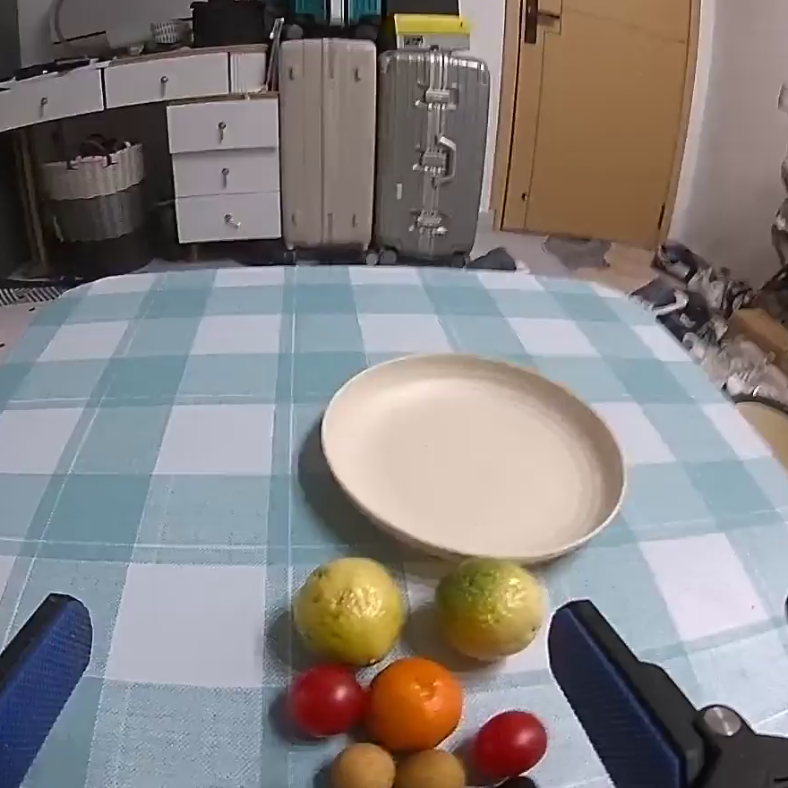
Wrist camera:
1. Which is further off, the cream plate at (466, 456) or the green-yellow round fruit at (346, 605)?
the cream plate
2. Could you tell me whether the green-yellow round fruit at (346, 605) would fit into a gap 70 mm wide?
yes
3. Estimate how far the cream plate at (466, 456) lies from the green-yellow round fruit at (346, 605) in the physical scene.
17.0 cm
